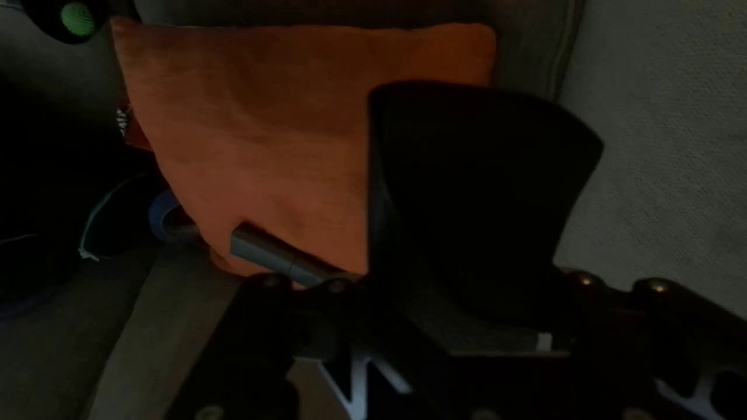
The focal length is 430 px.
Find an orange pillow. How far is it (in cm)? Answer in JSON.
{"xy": [280, 128], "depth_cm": 41.8}
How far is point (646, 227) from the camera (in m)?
0.324
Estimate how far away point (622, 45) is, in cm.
34.4
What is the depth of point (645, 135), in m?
0.317
